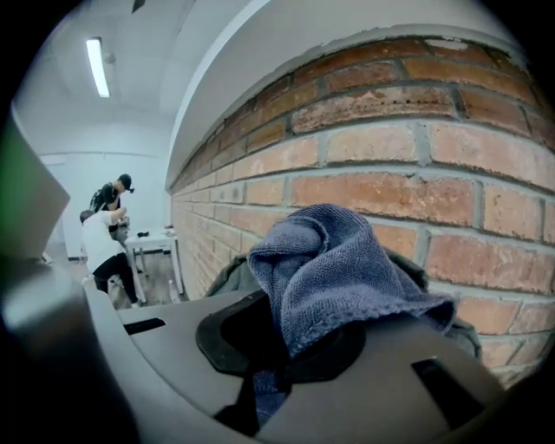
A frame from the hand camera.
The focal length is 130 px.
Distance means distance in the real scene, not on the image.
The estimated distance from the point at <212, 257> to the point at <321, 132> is 504 mm.
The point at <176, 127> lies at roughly 316 mm from the camera.
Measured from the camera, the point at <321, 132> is 160 mm away.
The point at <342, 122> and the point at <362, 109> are 31 mm apart.
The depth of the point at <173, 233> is 1322 mm.
